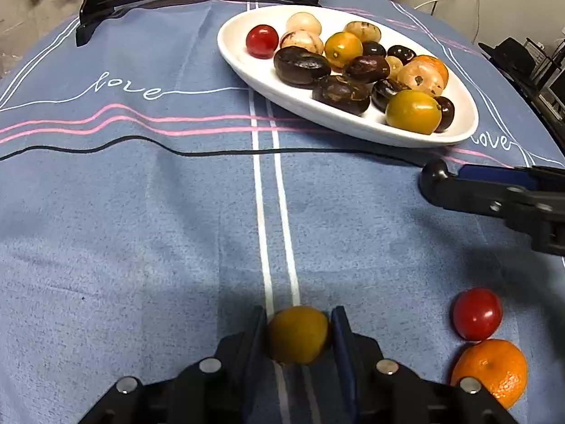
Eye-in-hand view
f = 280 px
the yellow fruit at x=298, y=330 width, estimated:
2.5 cm
Euclidean distance the blue cloth at x=78, y=272 to the white plate at x=465, y=116:
32.1 cm
camera range to the yellow fruit at x=298, y=330:
10.8 cm
